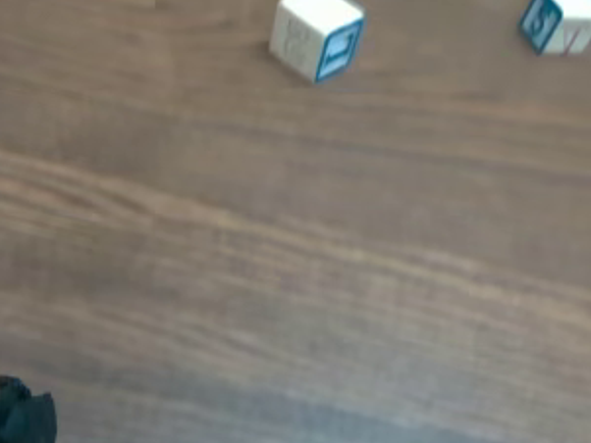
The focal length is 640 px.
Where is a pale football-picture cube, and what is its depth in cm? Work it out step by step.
Pixel: (319, 20)
Endpoints: (277, 6), (354, 55)
Span in pixels = sqrt((354 - 277)^2 + (55 - 6)^2) = 91 px
Actual span: about 4.5 cm
Depth = focal length * actual span / span in pixels = 640 * 4.5 / 91 = 31.6 cm
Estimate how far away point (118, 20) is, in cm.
30.2
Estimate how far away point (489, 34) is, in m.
0.38
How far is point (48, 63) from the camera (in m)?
0.27
